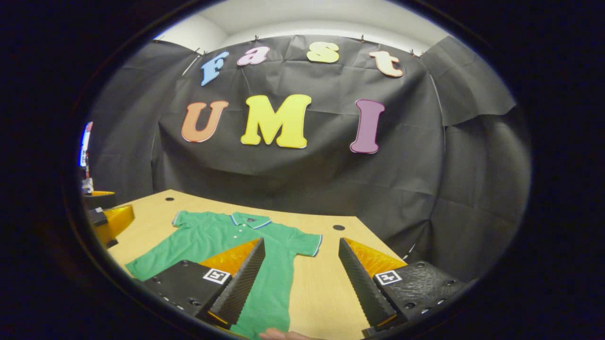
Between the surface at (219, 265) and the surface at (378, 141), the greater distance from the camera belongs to the surface at (378, 141).
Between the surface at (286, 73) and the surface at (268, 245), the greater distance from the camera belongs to the surface at (286, 73).
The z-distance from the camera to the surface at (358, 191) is 75.2 centimetres.
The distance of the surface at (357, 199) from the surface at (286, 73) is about 90.6 centimetres.
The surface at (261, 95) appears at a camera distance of 70.6 centimetres.
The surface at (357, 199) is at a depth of 76.3 centimetres.
